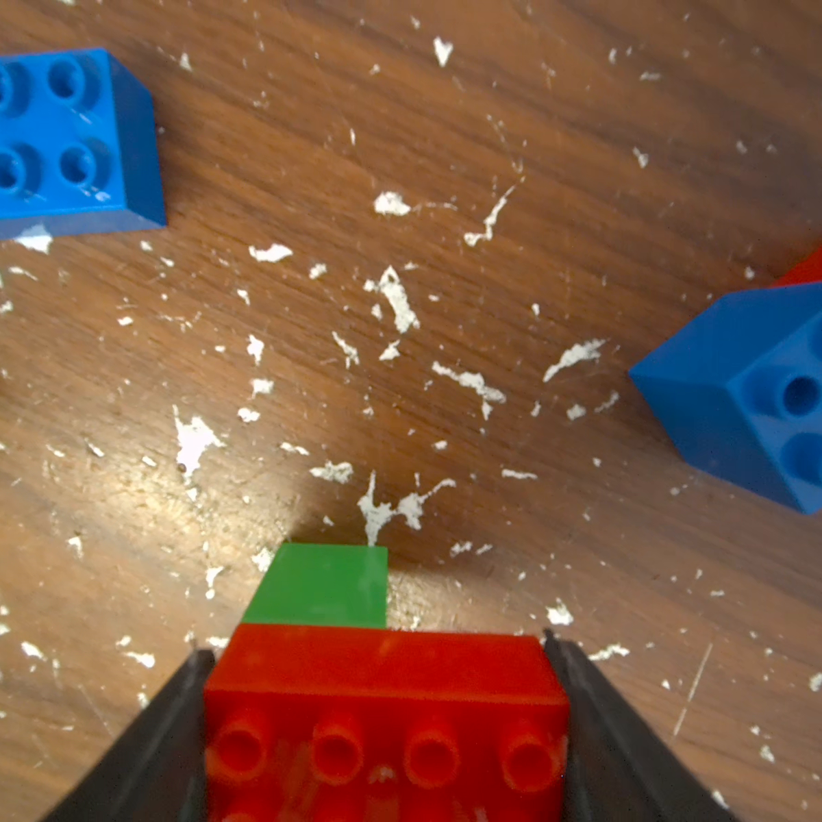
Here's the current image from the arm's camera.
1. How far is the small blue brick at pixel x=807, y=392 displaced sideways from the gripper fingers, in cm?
8.1 cm right, roughly.
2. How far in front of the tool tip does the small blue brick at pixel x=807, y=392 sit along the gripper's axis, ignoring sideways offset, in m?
Close to 0.017 m.
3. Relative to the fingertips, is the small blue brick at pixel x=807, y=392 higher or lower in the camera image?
In the camera image, the small blue brick at pixel x=807, y=392 appears higher than the fingertips.
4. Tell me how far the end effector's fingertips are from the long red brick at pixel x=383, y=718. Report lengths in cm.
I'd put it at 2.1 cm.
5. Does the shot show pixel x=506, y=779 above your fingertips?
No.
